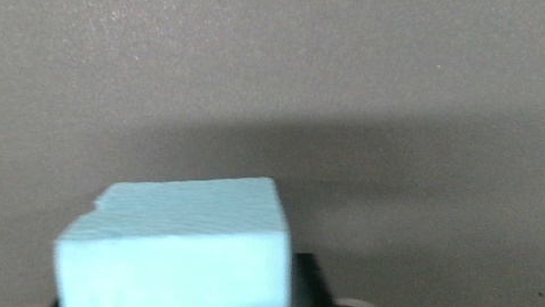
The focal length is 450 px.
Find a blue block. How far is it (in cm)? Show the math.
Location: (173, 274)
Edge pixels: (57, 286), (290, 286)
Size in pixels = 290 - 57 = 233 px
Real size ≈ 5.8 cm
Distance from the camera = focal length · real size / size in pixels = 450 · 5.8 / 233 = 11.2 cm
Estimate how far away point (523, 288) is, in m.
0.17
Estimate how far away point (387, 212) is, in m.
0.16
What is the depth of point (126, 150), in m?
0.16
